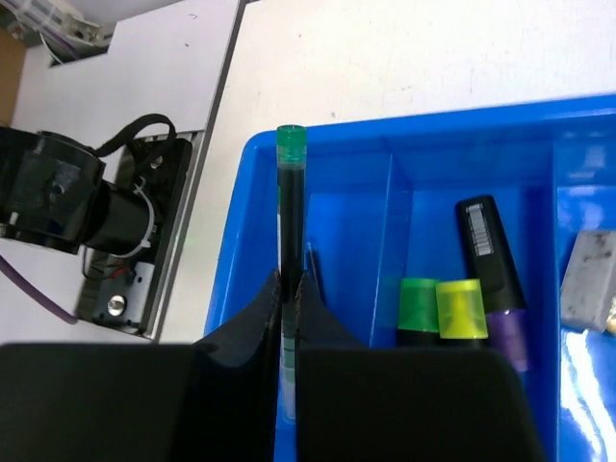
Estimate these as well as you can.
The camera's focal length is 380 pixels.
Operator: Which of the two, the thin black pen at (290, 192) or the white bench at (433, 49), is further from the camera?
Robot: the white bench
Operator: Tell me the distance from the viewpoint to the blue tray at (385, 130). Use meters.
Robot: 0.203m
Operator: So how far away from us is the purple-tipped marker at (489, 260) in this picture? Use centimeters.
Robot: 22.2cm
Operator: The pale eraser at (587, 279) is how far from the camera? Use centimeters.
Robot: 19.2cm
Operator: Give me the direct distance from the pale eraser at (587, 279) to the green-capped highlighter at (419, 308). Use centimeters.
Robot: 8.8cm
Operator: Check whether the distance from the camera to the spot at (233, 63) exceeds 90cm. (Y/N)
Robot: N
